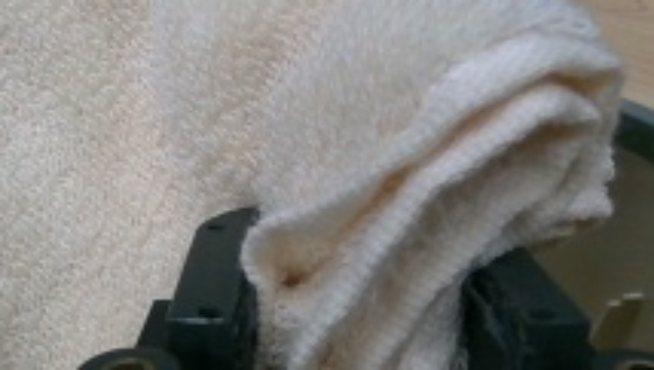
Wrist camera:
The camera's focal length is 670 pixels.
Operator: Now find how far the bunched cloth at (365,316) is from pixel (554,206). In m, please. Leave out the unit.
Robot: 0.03
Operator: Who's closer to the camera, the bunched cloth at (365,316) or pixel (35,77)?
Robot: bunched cloth at (365,316)
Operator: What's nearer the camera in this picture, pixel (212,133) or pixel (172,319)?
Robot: pixel (172,319)
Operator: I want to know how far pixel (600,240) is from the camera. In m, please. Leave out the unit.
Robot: 0.19
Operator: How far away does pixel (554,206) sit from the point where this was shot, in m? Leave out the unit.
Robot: 0.09
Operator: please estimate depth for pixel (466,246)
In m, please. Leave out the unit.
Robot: 0.08
